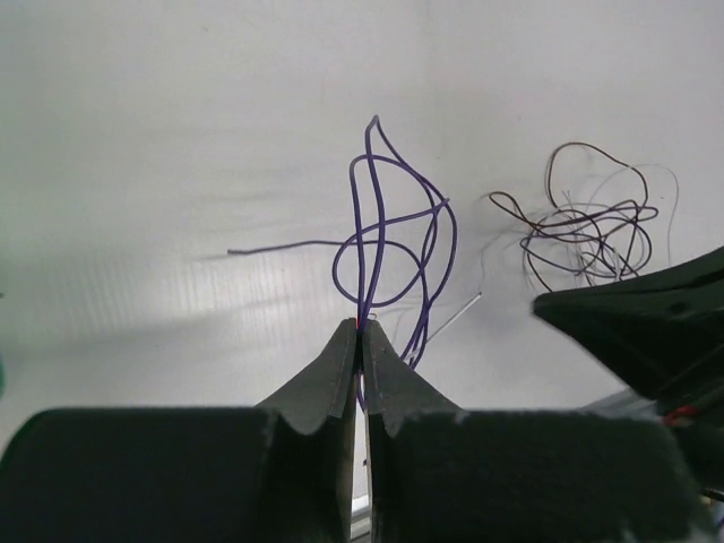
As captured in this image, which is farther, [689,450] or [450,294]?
[450,294]

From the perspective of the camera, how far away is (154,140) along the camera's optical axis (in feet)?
0.823

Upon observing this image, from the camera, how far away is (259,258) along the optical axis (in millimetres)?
273

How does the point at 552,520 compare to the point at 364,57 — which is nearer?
the point at 552,520

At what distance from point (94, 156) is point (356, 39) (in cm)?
19.1

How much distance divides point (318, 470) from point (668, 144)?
58.2 centimetres

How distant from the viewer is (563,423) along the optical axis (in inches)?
1.25

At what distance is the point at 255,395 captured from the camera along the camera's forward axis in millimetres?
269

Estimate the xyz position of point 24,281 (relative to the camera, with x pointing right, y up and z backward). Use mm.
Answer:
(-163, 1, -224)

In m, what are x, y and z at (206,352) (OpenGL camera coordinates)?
(-0.083, -0.041, -0.259)

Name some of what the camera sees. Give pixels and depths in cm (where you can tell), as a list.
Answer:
- thread-thin purple wire cable (364, 242)
- white bench (170, 136): 25.4 cm

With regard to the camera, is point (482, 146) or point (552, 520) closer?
point (552, 520)

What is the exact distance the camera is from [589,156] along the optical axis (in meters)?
0.401

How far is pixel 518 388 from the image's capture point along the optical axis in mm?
354

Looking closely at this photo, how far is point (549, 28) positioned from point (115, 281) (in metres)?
0.423

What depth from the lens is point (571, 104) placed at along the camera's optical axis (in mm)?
402

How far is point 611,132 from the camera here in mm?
425

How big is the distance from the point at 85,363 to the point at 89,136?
0.398ft
